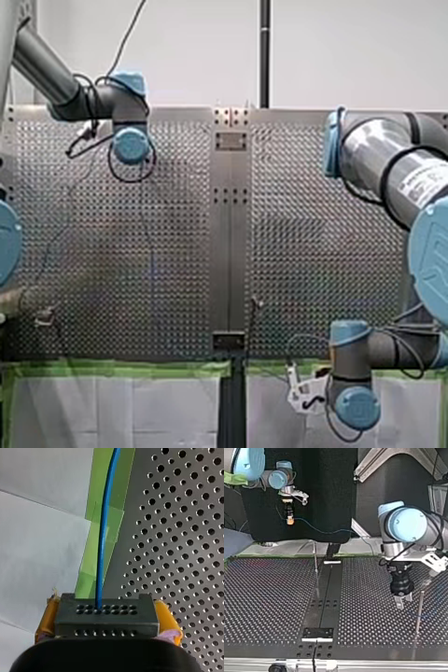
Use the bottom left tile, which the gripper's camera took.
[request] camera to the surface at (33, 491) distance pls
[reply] I'd say 392 millimeters.
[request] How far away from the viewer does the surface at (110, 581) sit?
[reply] 416 millimeters from the camera.
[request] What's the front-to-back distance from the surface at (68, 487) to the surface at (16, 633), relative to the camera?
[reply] Estimated 135 millimeters.
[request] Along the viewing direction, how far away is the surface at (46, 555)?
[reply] Roughly 428 millimeters from the viewpoint.
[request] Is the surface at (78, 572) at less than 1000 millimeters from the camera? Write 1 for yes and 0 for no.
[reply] 1
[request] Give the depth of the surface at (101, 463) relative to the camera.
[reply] Approximately 355 millimeters.
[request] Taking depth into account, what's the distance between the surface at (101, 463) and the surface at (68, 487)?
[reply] Approximately 55 millimeters.
